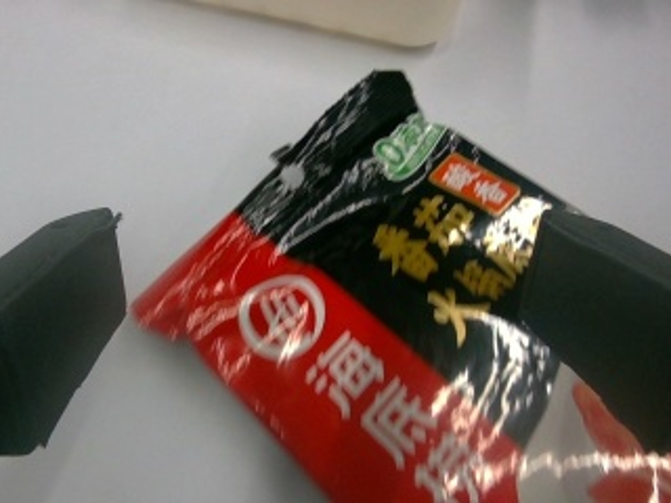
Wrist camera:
Tell me if the point at (521, 30) is farther away than the point at (433, 361). True or false?
True.

For this image, determine the depth of the point at (594, 374). Use m.
About 0.081 meters.

Determine whether the point at (112, 55) or the point at (625, 478) is closer to the camera.
The point at (625, 478).

Tell me how far it is between the point at (177, 428) and the point at (112, 55). Use m.
About 0.217 meters.

